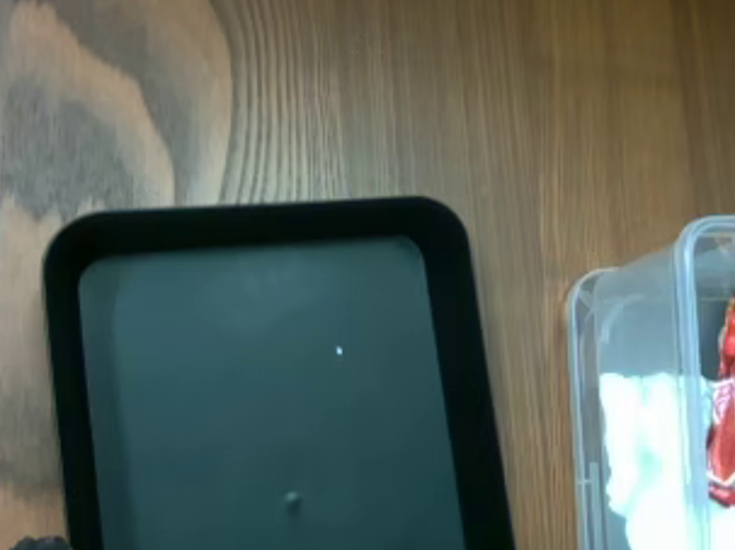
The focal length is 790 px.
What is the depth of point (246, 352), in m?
0.375
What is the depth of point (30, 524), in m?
0.331
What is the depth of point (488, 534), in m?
0.399
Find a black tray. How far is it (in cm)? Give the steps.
Location: (282, 449)
Endpoints: (65, 499), (497, 454)
Apparent size = √((497 - 65)² + (499 - 454)²) = 434 px
Physical size ≈ 19.9 cm
Depth = focal length · physical size / apparent size = 790 · 19.9 / 434 = 36.2 cm
